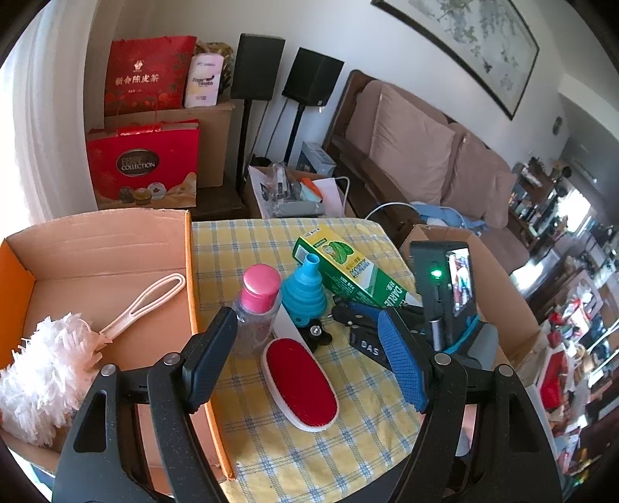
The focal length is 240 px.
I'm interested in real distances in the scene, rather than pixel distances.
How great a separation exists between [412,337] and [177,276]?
0.870 feet

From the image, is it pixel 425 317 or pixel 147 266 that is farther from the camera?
pixel 147 266

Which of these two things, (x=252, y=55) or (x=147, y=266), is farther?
(x=252, y=55)

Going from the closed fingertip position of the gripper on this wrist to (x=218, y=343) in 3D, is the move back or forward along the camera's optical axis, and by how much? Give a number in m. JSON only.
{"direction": "back", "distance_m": 0.048}

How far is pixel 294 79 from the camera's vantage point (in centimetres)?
74.1

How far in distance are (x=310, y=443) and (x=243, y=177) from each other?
935 mm

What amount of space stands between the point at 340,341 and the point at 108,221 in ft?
1.025

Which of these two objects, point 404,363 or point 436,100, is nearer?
point 404,363

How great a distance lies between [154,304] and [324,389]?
0.203 meters

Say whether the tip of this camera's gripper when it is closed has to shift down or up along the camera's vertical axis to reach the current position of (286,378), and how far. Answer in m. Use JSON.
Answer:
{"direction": "down", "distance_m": 0.089}

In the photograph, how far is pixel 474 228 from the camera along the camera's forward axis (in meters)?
1.125

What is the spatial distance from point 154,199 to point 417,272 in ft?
2.120

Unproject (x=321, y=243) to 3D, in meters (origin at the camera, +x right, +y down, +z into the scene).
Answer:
(0.020, -0.007, 0.331)

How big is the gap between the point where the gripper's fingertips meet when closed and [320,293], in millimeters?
149

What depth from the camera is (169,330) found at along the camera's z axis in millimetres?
219

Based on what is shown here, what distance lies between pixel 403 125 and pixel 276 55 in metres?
0.615

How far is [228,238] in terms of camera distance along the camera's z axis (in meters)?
0.345

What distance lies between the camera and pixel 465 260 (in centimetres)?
17.5

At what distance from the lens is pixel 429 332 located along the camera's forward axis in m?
0.151

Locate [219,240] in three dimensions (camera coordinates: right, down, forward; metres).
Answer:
(-0.130, -0.012, 0.336)

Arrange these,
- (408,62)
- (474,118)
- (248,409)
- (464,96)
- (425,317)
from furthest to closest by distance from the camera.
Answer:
(474,118)
(464,96)
(408,62)
(248,409)
(425,317)

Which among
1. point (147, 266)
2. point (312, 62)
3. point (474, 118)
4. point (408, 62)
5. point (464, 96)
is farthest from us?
point (474, 118)

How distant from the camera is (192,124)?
48.4 cm

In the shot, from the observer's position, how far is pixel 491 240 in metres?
1.229

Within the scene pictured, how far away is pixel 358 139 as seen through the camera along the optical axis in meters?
0.972

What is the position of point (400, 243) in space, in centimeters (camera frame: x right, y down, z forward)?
(25.9, -1.4, 62.8)

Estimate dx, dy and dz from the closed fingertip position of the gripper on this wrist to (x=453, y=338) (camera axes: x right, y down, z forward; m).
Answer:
(0.103, 0.028, 0.005)
